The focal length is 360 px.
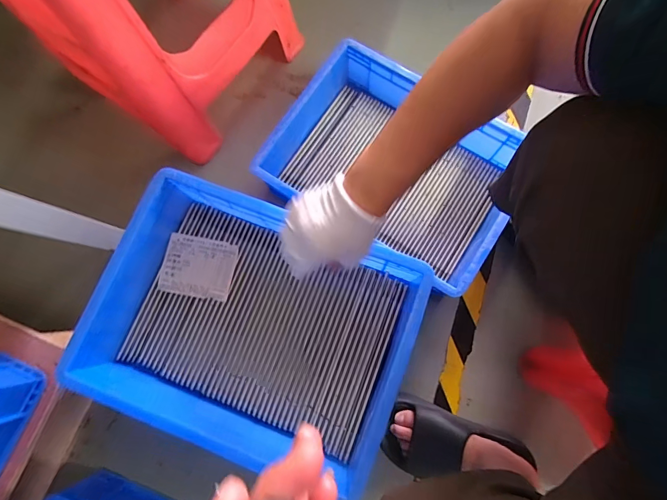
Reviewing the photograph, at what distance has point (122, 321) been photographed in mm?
538

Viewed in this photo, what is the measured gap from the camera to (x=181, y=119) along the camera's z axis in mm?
622

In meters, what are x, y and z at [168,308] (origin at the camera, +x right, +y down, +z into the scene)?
(-0.243, 0.087, 0.557)

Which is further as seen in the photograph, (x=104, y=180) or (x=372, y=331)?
(x=104, y=180)

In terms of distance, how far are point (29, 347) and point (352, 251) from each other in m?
0.536

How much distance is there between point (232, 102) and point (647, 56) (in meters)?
0.719

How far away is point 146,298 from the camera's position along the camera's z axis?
0.564 m

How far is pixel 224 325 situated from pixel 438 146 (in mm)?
389

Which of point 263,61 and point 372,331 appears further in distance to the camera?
point 263,61

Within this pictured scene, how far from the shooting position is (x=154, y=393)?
51.1cm

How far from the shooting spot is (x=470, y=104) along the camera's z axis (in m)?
0.325

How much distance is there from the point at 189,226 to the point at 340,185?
30.2 cm

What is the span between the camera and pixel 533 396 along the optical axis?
24.26 inches

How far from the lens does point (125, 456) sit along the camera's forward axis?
652mm

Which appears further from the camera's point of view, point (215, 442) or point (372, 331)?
point (372, 331)

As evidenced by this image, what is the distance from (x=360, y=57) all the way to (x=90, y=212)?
0.751 metres

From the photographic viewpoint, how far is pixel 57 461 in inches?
25.82

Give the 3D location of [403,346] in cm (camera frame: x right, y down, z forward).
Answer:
(9.2, 12.5, 47.4)

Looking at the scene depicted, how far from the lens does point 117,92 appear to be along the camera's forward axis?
605 mm

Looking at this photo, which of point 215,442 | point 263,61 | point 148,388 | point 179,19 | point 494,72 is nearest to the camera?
point 494,72

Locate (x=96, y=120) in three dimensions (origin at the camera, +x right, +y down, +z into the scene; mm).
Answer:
(-521, -287, 819)

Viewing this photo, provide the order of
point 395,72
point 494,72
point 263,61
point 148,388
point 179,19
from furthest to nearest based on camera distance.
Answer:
point 179,19 > point 263,61 > point 395,72 > point 148,388 > point 494,72

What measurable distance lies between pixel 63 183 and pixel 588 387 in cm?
112.1
